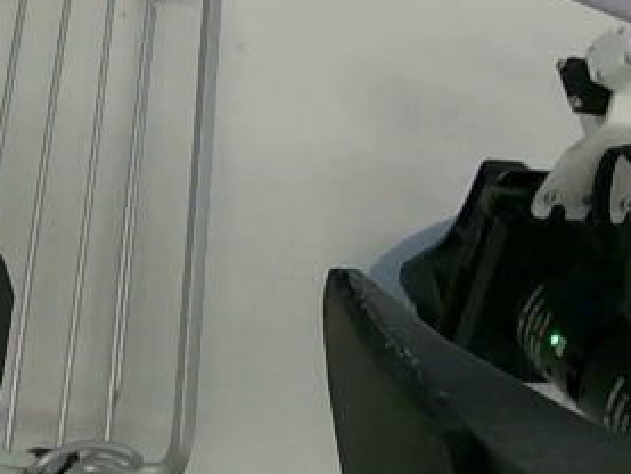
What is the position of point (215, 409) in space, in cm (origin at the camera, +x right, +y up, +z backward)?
(-5.6, -9.5, -49.9)

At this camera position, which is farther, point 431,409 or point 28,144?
point 28,144

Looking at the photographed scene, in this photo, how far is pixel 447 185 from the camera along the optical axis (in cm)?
64.6

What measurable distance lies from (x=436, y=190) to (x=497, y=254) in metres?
0.252

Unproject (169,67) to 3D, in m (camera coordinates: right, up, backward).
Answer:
(-0.090, 0.105, -0.539)

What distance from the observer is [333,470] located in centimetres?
53.2

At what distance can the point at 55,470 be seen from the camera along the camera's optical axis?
37.1 centimetres

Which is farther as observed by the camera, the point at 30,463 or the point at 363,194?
the point at 363,194

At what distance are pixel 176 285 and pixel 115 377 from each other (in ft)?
0.213

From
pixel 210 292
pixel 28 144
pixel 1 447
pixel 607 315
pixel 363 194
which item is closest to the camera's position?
pixel 607 315

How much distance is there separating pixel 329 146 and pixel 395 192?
0.058 metres

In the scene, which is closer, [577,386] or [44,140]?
[577,386]

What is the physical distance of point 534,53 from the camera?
0.743 metres

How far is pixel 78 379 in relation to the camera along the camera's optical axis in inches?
18.06

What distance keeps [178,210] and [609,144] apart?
0.247m

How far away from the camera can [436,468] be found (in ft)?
0.283

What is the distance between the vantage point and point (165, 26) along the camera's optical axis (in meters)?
0.546

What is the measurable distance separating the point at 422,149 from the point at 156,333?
0.250 m

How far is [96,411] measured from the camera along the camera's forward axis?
0.460m

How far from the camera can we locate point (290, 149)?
1.889 feet

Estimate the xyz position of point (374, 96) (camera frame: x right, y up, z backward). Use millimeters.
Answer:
(40, 98, -630)

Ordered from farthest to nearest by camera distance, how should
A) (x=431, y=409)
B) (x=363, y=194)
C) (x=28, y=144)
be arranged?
(x=363, y=194)
(x=28, y=144)
(x=431, y=409)

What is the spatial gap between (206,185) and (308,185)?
15.5 centimetres
